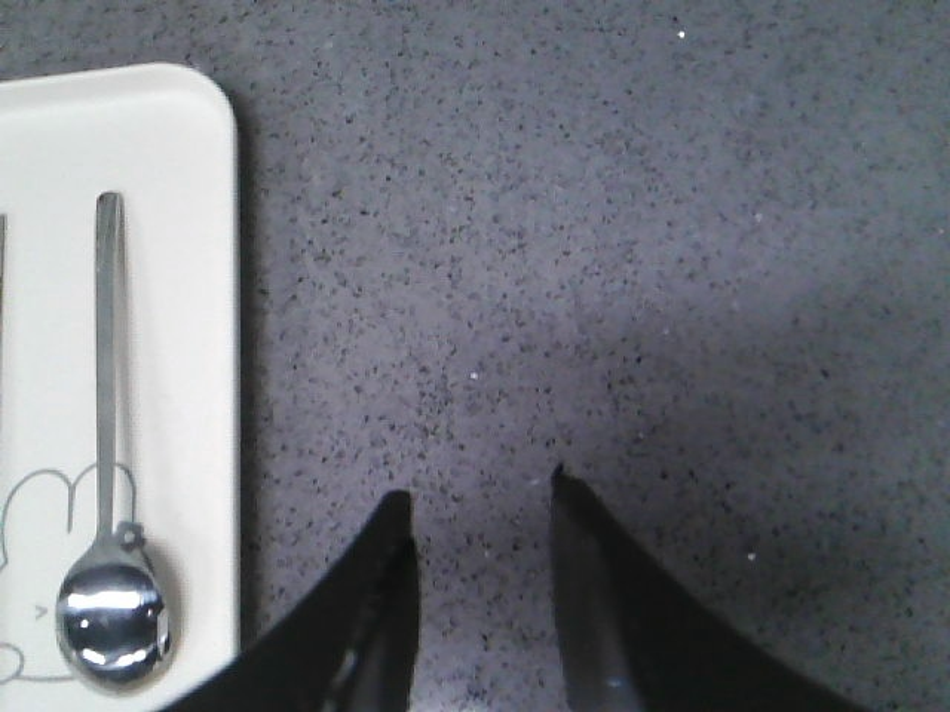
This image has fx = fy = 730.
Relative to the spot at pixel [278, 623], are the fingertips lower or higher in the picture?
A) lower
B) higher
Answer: B
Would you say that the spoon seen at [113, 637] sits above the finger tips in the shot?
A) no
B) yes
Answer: A
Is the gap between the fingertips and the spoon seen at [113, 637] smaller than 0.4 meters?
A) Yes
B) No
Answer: A
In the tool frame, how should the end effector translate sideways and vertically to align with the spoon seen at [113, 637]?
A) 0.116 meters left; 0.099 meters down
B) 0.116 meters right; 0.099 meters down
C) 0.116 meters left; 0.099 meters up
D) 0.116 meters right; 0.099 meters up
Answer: A
